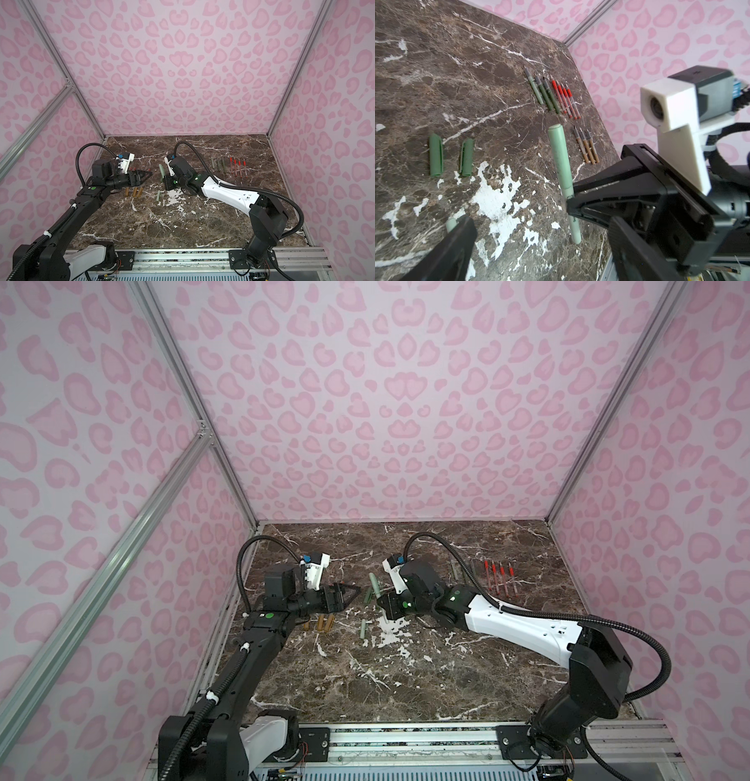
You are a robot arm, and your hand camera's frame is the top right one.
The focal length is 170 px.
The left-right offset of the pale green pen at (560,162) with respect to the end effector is 2 cm to the right.
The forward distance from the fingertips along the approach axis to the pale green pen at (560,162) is 6 cm.
